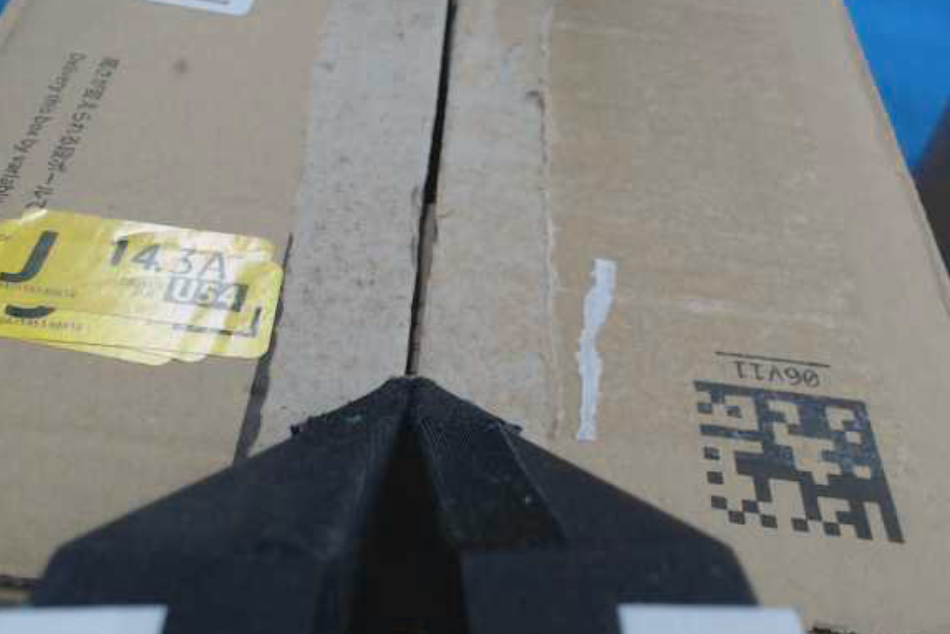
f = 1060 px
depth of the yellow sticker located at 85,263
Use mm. Roughly 200 mm
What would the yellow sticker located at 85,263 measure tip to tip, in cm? Roughly 5.3 cm
